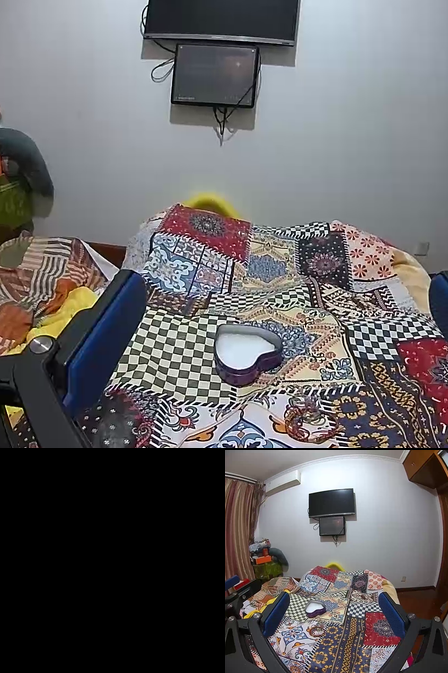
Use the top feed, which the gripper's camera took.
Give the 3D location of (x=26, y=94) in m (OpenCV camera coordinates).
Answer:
(-1.154, -0.666, 1.575)

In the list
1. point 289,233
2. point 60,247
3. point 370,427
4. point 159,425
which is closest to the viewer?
point 370,427

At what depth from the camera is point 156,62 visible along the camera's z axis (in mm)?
1502

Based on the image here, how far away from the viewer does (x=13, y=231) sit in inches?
60.44

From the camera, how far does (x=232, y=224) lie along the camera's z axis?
3.296ft

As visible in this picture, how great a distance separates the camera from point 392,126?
4.987 ft

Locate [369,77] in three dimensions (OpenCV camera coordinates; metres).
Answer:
(0.710, -0.725, 1.449)

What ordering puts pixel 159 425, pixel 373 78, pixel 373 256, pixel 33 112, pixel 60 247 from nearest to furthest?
pixel 159 425
pixel 373 256
pixel 60 247
pixel 373 78
pixel 33 112

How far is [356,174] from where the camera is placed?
1.616 m

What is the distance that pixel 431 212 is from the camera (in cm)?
166.1

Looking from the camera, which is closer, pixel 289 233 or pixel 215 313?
pixel 215 313

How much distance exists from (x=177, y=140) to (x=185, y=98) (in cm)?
22.4

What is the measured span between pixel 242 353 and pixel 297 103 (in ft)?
4.415

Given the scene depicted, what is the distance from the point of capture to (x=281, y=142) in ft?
5.214

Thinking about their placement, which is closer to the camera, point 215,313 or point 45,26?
point 215,313

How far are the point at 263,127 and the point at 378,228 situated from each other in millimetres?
836

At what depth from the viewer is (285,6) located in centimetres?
131.2

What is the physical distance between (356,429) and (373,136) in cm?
154.2

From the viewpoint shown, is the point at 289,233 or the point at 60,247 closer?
the point at 289,233

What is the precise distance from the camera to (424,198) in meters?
1.636

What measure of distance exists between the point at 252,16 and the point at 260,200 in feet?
2.971

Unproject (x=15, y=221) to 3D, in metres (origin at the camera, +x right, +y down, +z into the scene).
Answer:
(-1.115, 0.027, 1.546)

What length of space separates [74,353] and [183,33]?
1591 millimetres
